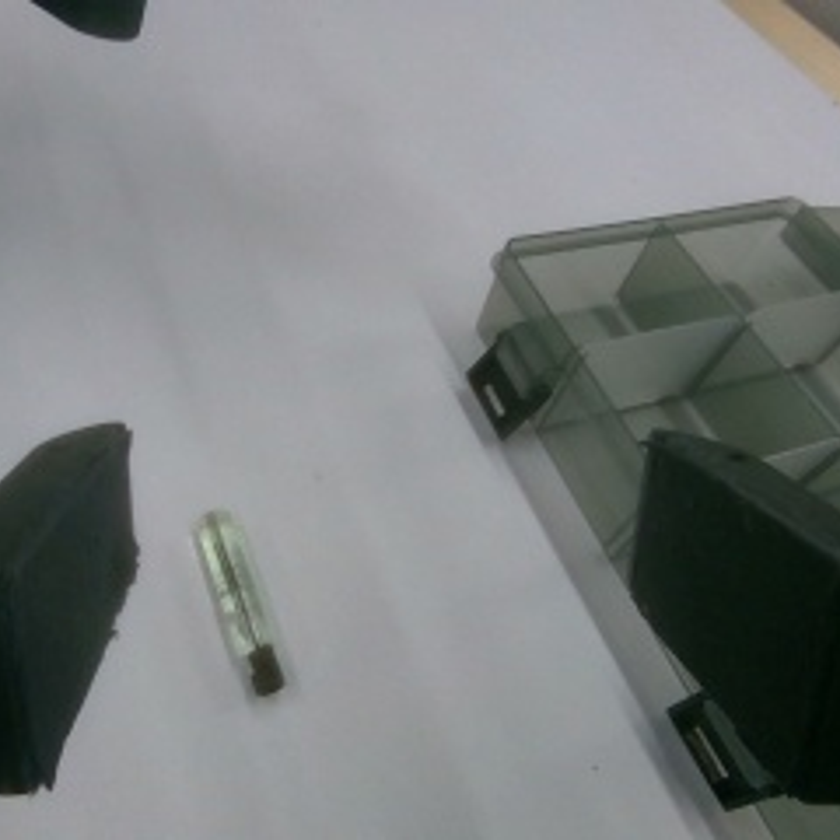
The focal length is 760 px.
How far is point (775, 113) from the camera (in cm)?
39.8
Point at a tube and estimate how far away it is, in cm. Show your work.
Pixel: (232, 593)
Endpoints: (211, 511), (267, 695)
Apparent size = √((267 - 211)² + (695 - 511)²) = 192 px
Real size ≈ 5.4 cm
Distance = focal length × real size / apparent size = 760 × 5.4 / 192 = 21.4 cm
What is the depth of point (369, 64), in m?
0.374
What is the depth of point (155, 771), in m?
0.182
